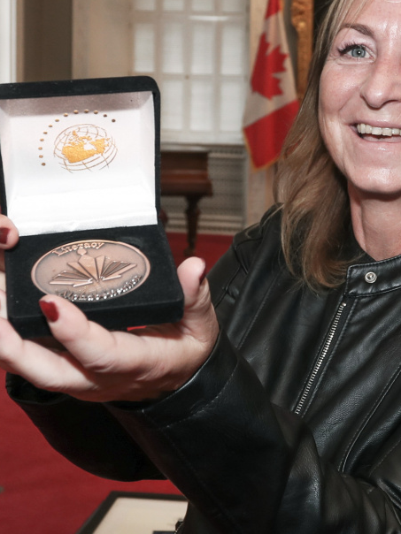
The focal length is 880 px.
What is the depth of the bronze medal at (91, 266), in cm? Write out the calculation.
Edge pixels: (31, 273), (150, 268)
Actual span ≈ 12.8 cm
Span in pixels = √((150 - 31)² + (273 - 268)²) = 119 px
Distance = focal length · actual span / span in pixels = 880 · 12.8 / 119 = 94.7 cm
